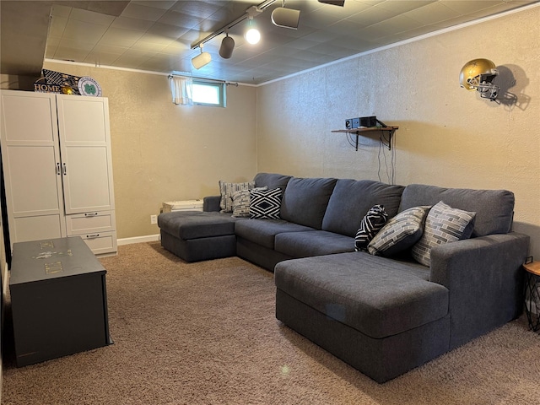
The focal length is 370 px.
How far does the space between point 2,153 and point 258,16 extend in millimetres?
2739

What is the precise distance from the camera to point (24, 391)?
186 cm

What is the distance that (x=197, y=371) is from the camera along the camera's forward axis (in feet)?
6.66

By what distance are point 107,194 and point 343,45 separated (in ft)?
10.0

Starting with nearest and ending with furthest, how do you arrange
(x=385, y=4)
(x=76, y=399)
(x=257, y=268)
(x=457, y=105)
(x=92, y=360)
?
(x=76, y=399) < (x=92, y=360) < (x=385, y=4) < (x=457, y=105) < (x=257, y=268)

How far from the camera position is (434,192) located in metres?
2.89

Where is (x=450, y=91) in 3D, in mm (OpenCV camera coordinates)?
(1565, -964, 3193)

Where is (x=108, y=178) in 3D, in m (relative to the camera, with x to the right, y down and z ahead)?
(-1.86, -0.28, 4.24)

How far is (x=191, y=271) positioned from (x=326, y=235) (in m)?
1.41

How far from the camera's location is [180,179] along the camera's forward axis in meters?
5.27

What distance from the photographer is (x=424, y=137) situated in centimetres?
343

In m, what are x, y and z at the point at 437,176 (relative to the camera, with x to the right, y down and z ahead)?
(1.53, -0.23, 3.36)

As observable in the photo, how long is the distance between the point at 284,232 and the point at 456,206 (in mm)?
1536

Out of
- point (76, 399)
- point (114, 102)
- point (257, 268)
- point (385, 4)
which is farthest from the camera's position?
point (114, 102)

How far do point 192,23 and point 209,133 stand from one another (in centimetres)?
250

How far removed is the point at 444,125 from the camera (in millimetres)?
3260

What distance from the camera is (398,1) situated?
2605mm

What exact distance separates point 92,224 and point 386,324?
3529 millimetres

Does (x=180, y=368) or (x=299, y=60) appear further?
(x=299, y=60)

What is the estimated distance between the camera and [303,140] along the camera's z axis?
4.93 meters

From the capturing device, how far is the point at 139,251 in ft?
15.0

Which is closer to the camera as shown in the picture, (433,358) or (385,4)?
(433,358)

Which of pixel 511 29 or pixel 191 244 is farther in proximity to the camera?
pixel 191 244
